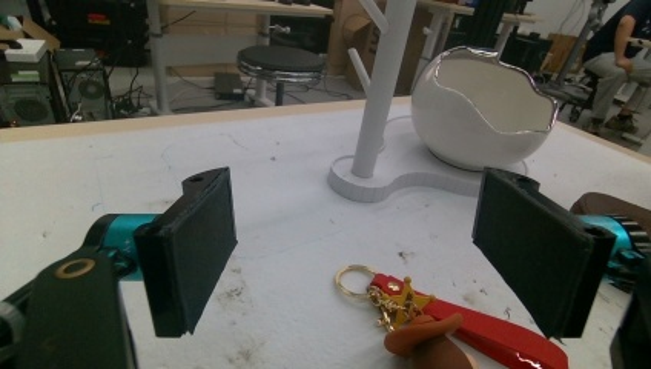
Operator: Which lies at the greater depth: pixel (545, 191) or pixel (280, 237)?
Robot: pixel (545, 191)
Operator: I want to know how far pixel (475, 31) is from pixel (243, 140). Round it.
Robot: roughly 1.51 m
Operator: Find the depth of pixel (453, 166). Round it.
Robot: roughly 0.34 m
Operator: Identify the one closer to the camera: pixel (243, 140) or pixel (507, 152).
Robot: pixel (507, 152)
